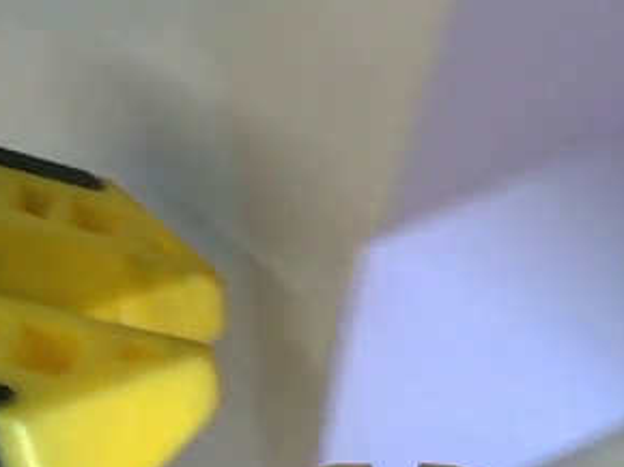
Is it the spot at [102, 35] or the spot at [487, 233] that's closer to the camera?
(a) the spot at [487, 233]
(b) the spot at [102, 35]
a
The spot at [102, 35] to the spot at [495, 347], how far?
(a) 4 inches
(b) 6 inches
b
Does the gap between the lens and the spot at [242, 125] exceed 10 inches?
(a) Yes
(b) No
b
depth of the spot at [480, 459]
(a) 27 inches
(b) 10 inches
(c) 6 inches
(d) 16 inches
c
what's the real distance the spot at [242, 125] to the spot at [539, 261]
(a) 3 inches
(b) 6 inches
a
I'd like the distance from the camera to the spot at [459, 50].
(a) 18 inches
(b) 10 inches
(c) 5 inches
c
